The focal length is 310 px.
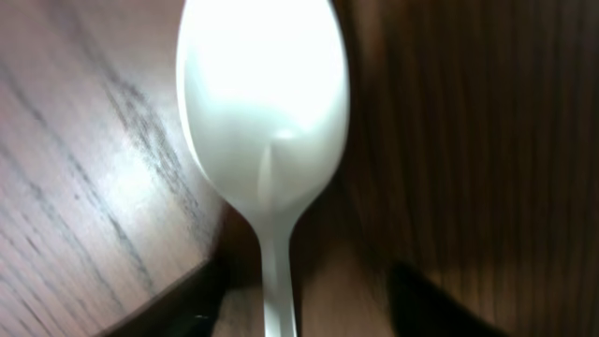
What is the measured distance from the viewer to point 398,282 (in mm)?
83

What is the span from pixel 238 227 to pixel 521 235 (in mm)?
95

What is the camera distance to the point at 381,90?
0.08 metres

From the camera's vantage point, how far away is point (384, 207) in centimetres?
9.4

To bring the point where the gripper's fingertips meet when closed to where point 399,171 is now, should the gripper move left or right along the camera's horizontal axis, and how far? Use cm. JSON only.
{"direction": "right", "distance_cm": 2.9}

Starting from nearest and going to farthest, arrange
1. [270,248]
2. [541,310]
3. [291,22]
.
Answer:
[291,22] < [270,248] < [541,310]

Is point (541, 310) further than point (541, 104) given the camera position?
Yes

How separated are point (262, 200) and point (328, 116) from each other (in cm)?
2.7

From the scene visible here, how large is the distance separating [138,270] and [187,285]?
0.100ft

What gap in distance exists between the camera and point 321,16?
0.217 feet

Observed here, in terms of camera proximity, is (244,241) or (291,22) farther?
(244,241)

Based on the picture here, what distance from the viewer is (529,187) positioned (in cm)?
9.6

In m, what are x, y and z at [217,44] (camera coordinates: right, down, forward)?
(-0.019, -0.027, 0.066)

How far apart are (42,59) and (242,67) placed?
1.89 inches

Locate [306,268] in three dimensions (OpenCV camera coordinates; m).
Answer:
(0.001, 0.032, 0.100)

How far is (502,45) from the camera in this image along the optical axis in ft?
0.26

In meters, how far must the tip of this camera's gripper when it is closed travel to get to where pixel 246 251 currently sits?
0.02

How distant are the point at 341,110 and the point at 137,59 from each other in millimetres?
51

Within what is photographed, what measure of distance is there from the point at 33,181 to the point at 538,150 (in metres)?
0.14

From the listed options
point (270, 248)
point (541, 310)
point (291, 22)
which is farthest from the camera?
point (541, 310)

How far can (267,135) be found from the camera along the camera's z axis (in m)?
0.07

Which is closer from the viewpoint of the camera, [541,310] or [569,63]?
[569,63]

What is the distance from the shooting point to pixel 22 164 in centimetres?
7.9

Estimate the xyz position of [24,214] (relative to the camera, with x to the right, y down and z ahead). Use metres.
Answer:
(-0.078, 0.013, 0.084)

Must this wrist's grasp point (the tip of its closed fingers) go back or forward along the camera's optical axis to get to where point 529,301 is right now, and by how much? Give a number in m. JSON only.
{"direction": "forward", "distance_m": 0.020}

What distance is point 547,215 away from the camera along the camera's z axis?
10.0 centimetres

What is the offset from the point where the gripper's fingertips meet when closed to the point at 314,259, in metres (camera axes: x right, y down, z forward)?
(0.005, -0.004, 0.003)
